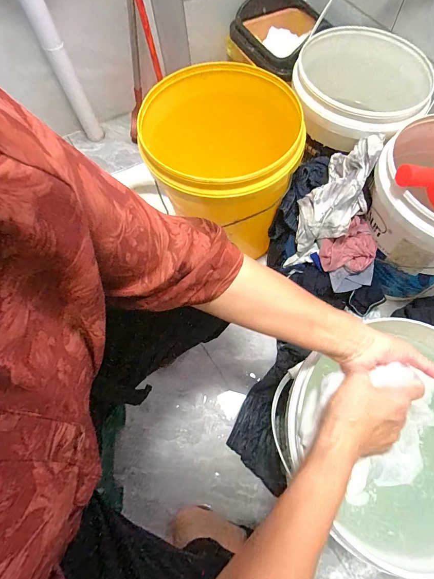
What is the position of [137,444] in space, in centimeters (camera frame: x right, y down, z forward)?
(-15.2, 31.6, 69.9)

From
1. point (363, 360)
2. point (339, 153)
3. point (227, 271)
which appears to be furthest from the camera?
point (339, 153)

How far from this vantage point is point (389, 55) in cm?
63.6

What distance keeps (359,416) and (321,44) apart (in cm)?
79.4

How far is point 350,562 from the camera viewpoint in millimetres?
580

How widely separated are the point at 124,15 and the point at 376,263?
0.894 m

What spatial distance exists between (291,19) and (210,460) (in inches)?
44.29

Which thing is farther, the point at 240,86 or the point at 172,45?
the point at 172,45

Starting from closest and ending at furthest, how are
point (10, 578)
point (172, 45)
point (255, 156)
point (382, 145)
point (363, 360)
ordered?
point (10, 578)
point (363, 360)
point (382, 145)
point (255, 156)
point (172, 45)

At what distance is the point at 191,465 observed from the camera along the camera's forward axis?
67.5 centimetres

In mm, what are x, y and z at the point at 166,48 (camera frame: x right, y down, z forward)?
(-134, -710, 920)

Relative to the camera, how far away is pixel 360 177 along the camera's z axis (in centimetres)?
57.1

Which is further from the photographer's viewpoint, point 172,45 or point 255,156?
point 172,45

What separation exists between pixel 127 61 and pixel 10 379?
100.4 cm

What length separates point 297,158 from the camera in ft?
1.811

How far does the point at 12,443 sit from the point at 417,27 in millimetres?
992

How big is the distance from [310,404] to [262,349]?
37.7cm

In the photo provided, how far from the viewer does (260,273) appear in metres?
0.329

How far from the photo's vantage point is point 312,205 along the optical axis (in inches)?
23.78

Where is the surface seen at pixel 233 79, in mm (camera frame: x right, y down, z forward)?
(43, -449, 645)

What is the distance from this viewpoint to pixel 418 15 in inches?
23.64

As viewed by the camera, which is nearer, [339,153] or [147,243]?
[147,243]

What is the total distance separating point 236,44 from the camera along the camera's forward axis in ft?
2.538
